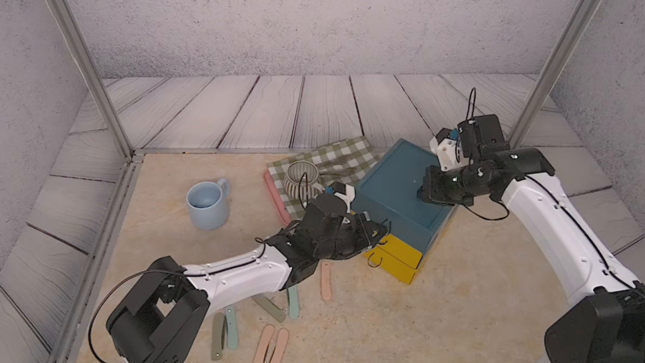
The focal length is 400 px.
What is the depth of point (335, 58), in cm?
104.3
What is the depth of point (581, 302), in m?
0.44
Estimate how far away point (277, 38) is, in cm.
100.4
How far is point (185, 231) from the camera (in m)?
1.05
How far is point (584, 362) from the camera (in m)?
0.45
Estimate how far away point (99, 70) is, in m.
1.06
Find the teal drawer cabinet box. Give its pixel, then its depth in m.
(395, 182), 0.868 m
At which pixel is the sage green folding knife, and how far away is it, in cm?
(219, 320), 89.2 cm
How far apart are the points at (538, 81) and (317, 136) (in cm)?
61.8
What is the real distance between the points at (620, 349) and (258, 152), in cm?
96.8
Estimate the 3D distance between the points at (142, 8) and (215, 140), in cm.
42.5
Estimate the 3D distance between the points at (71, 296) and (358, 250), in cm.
71.2
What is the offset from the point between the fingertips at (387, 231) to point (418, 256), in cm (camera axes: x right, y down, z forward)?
7.0, 5.5, 1.8
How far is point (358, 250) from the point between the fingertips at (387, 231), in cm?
10.3
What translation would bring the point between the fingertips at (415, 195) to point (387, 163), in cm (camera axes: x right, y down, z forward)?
-4.3, -6.8, 6.6
